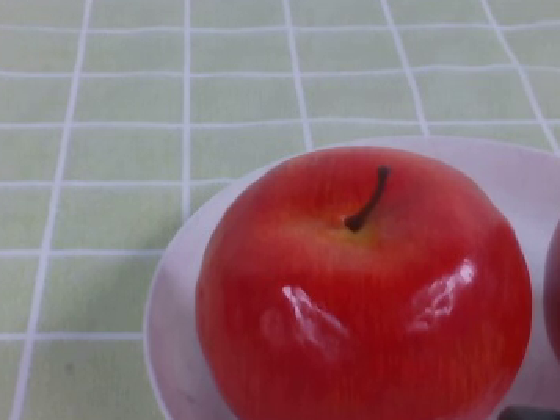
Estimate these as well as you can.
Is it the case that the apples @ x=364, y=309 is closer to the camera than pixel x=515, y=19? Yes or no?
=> Yes
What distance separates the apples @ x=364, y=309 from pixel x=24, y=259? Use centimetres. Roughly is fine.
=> About 15 centimetres
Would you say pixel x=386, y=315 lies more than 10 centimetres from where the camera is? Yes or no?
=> Yes
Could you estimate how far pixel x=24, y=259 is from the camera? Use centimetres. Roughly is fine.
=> About 32 centimetres
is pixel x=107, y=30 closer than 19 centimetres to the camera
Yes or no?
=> No
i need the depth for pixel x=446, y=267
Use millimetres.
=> About 213 millimetres
